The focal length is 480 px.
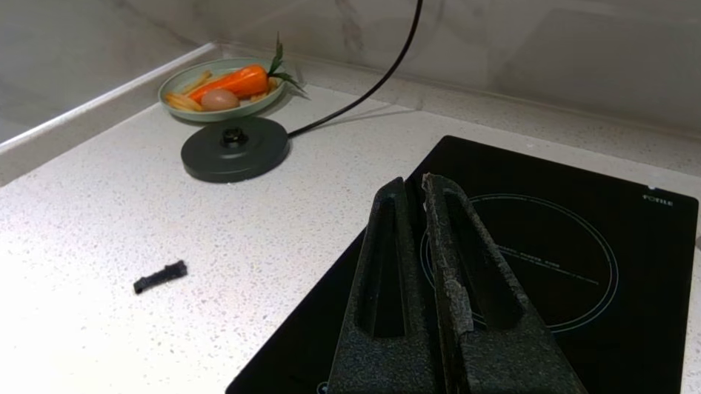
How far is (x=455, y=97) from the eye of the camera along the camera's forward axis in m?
0.68

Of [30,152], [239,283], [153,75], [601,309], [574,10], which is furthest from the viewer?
[153,75]

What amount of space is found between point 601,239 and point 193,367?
405mm

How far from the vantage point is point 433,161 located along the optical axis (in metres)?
0.60

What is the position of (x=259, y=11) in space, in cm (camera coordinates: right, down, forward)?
(-14.8, -30.4, 80.1)

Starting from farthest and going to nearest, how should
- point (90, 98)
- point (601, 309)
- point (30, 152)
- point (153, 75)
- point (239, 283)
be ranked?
point (153, 75)
point (90, 98)
point (30, 152)
point (239, 283)
point (601, 309)

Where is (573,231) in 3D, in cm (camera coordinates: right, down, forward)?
(23.2, 3.6, 48.3)

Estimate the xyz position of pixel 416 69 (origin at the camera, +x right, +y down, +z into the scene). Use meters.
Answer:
(0.096, -0.185, 0.700)

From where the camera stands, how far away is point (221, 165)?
2.021 feet

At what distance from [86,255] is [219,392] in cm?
24.2

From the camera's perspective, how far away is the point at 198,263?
50.1cm

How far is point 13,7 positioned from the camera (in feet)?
2.00

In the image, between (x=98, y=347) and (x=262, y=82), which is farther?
(x=262, y=82)

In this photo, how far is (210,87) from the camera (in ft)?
2.46

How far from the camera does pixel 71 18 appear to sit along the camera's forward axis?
0.67 metres

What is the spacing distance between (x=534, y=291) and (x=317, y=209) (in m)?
0.25

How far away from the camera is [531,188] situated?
0.54 metres

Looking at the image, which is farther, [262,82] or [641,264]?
[262,82]

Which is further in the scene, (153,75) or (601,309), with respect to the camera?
(153,75)

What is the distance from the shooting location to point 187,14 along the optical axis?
2.682 feet

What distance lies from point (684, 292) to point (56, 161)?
2.502 ft

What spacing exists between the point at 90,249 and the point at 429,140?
0.42 m

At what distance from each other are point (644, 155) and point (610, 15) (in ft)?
0.57
